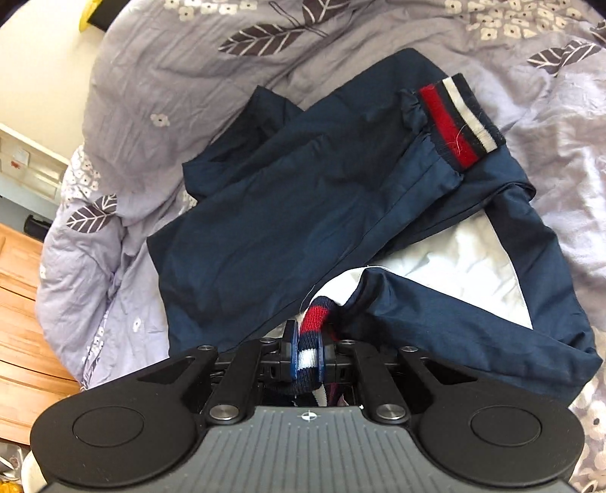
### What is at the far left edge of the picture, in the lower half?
Light wooden drawers or panels

### What's the z-distance of the rumpled lilac bed cover near [189, 94] from the camera? Answer in a sentence.
The rumpled lilac bed cover near [189, 94] is at a depth of 13.0 in.

### Let me know the depth of the spot at [152, 314]. Answer in a sentence.
In this image, the depth of the spot at [152, 314] is roughly 17.8 in.

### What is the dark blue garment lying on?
A floral bed cover

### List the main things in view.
Navy jacket, floral bed cover, gripper, wooden furniture

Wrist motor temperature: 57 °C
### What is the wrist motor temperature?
The wrist motor temperature is 57 °C.

### I'd like the distance from the camera to the navy jacket near [284, 213]. Answer in a sentence.
In camera coordinates, the navy jacket near [284, 213] has a depth of 11.3 in.

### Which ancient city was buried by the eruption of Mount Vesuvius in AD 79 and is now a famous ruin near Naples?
The city was Pompeii.

